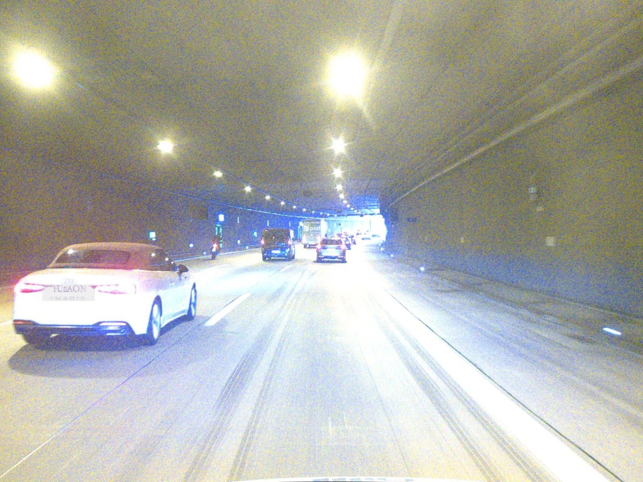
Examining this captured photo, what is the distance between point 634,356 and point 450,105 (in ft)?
39.2

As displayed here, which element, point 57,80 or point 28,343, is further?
point 57,80

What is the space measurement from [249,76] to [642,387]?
36.8 ft

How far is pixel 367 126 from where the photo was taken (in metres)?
22.6

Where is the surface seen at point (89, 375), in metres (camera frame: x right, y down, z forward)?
(-2.56, 1.41, 7.18)

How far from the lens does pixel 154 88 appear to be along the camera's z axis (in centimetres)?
1600

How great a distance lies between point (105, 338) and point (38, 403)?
69.4 inches

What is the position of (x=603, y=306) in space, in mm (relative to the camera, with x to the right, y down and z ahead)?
(5456, 1211, 12497)

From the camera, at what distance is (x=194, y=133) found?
22.9 metres

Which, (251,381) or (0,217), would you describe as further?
(0,217)

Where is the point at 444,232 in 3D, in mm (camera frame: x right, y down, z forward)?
(5532, -358, 29111)

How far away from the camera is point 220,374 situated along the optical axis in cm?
725

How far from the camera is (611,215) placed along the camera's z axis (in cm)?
1205

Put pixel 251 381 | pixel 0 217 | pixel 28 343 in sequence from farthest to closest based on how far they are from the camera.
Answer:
pixel 0 217 → pixel 28 343 → pixel 251 381

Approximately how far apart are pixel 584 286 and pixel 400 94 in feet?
23.4

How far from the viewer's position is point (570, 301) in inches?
557

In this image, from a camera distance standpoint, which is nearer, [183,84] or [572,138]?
[572,138]

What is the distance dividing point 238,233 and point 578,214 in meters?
57.2

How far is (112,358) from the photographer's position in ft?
26.6

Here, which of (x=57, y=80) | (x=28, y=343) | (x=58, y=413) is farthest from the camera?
(x=57, y=80)

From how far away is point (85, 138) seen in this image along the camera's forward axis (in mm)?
23363

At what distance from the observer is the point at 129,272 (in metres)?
8.57

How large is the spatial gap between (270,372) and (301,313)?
580cm
